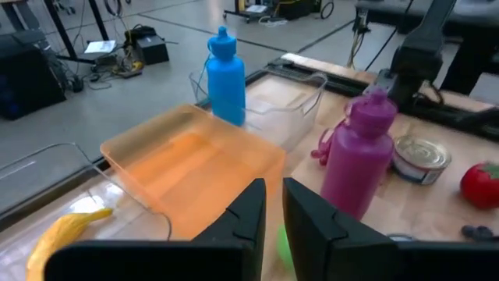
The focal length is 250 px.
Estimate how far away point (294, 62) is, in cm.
80.4
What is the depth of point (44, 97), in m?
2.266
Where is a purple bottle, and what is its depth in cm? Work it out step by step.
Position in the image: (361, 149)
Endpoints: (331, 135), (388, 164)
Size in the image = √((388 - 331)² + (164 - 135)²) = 64 px
Actual size ≈ 7.5 cm
Depth = focal length × actual size / size in the image = 250 × 7.5 / 64 = 29.3 cm
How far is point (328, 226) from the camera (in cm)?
6.5
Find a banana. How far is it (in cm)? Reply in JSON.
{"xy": [66, 229], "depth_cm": 33.1}
